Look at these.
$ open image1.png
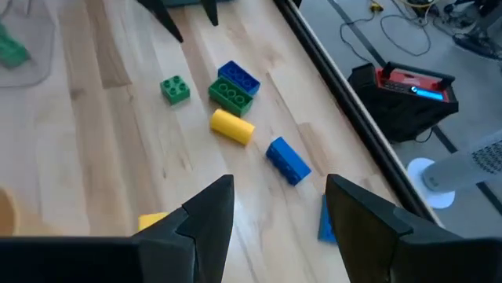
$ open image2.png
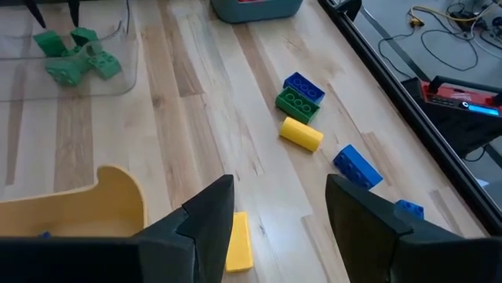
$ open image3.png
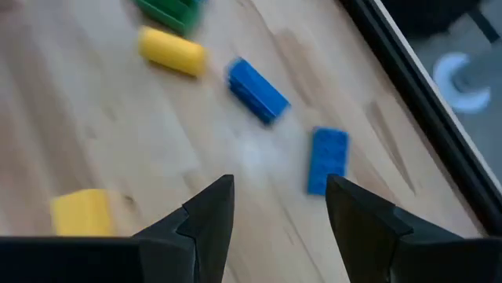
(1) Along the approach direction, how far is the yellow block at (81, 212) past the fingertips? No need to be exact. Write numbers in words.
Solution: Eight centimetres.
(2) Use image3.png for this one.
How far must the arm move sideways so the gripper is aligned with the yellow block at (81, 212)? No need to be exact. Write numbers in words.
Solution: Fifteen centimetres to the left.
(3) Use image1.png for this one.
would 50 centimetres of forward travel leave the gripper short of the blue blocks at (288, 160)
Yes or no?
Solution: No.
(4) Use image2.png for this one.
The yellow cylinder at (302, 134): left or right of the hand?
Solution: Right.
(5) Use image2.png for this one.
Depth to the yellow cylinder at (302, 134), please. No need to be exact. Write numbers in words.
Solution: Thirty-seven centimetres.
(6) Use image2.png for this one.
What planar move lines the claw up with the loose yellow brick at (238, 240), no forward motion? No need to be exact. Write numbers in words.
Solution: Three centimetres to the left, fourteen centimetres down.
